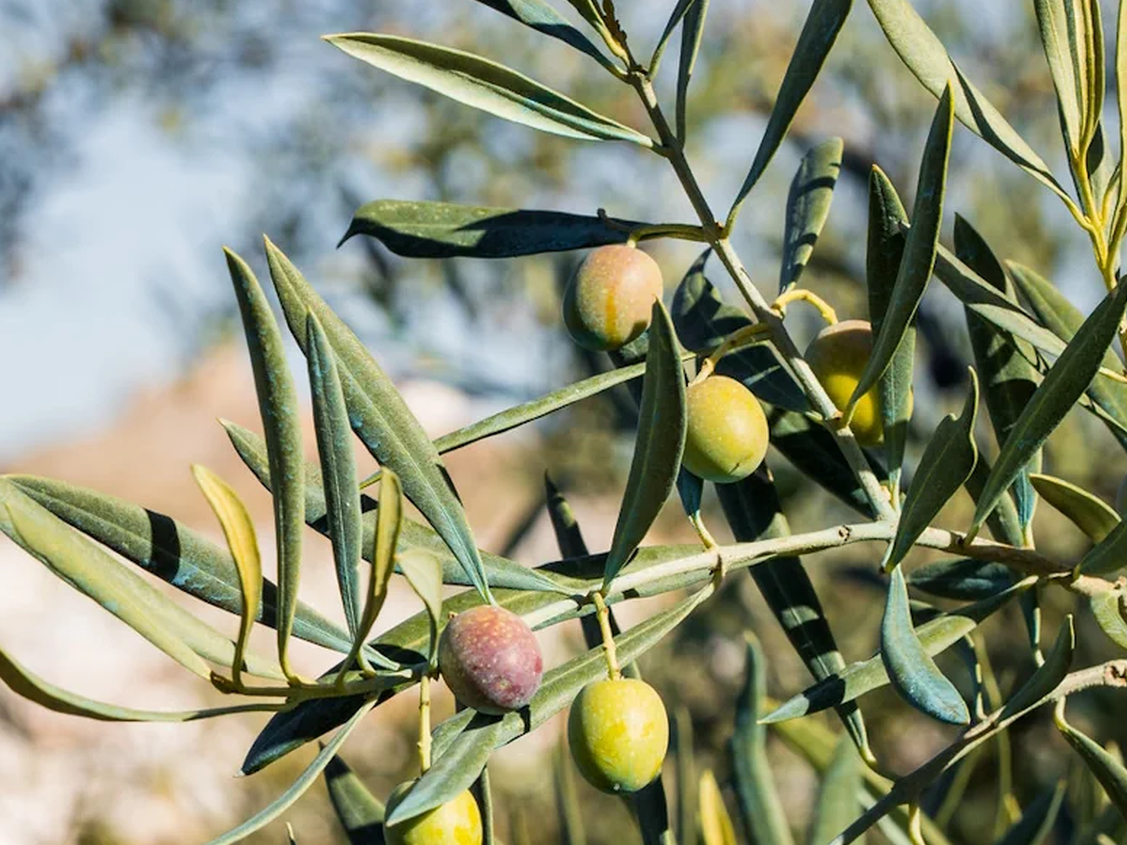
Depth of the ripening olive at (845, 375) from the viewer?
46 centimeters

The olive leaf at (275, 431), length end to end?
6 centimeters

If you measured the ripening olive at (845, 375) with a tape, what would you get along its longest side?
2 centimeters

